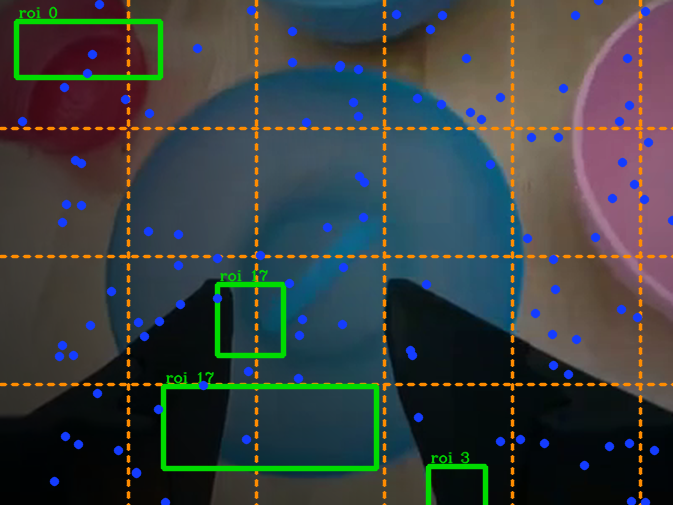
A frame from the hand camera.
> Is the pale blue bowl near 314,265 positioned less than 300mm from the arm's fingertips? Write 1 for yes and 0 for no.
1
